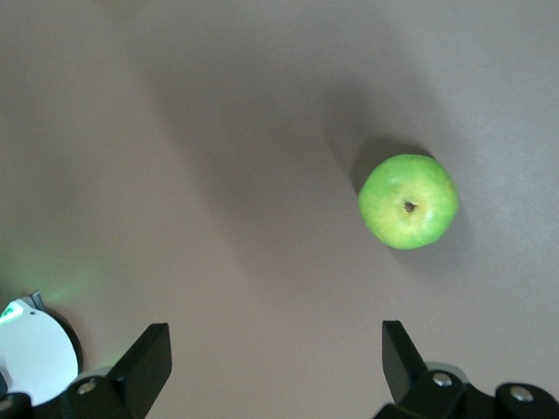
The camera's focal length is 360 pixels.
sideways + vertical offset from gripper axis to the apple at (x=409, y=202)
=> 9.3 cm right, then 4.3 cm up
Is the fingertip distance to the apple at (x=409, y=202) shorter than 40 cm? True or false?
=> true
